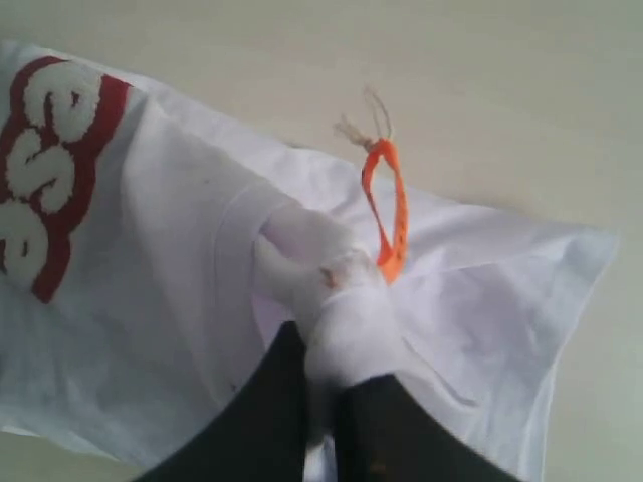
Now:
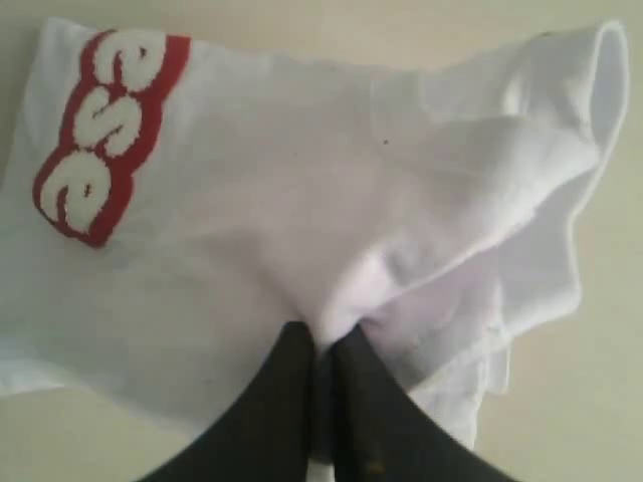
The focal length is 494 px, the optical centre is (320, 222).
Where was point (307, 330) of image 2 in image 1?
on the gripper
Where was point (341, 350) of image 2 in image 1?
on the gripper
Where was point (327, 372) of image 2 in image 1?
on the gripper
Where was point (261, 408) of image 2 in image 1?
on the gripper
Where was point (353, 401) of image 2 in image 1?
on the gripper
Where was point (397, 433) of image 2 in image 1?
on the gripper
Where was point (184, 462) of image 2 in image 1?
on the gripper
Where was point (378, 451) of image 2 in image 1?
on the gripper
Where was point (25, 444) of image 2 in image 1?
out of view
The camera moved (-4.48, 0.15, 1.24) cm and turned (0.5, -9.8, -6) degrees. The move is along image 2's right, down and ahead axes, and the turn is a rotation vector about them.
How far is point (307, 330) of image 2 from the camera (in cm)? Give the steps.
Same point in image 1: it moves with the camera, so can't triangulate
Depth by eye ≈ 10.9 cm
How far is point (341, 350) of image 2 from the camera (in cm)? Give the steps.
Same point in image 1: it moves with the camera, so can't triangulate
Depth by eye ≈ 10.0 cm
